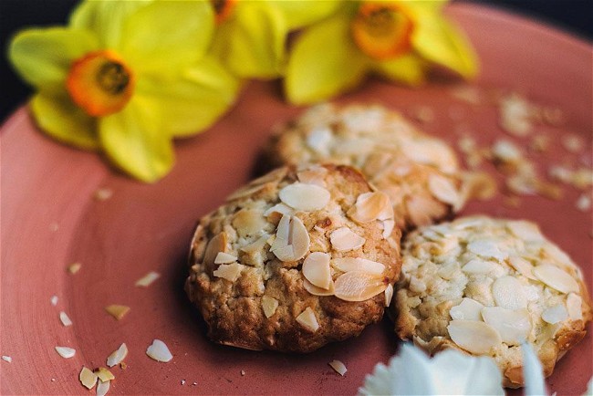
The daffodil petal at (192,97) sits deeper in the scene than the toasted almond topping at (473,336), by 3.1 inches.
From point (92,86) to point (276,280) it is 4.3 inches.
The almond cookie at (295,260) and the toasted almond topping at (473,336) are 2.2 inches apart.
The photo places the almond cookie at (295,260) at a depth of 11.6 inches.
The scene depth at point (22,339) is 12.2 inches.
Out of point (276,280) and point (92,86), the one further from the camera is point (92,86).
Of the two, the sliced almond at (358,265) and point (476,50), the farther is point (476,50).
A straight line from the daffodil petal at (192,97) to the sliced almond at (358,265) would be 4.3 inches long.
